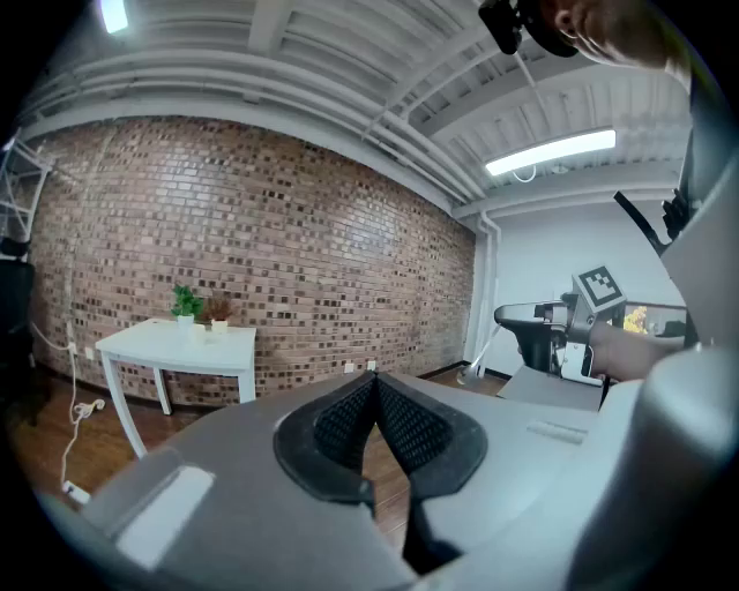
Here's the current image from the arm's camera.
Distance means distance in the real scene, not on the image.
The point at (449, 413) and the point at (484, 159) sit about 278.2 centimeters from each other.
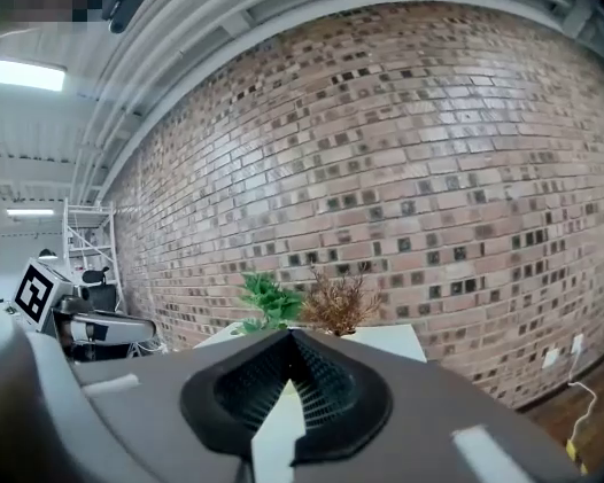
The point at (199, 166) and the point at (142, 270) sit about 109.7 centimeters from each other.
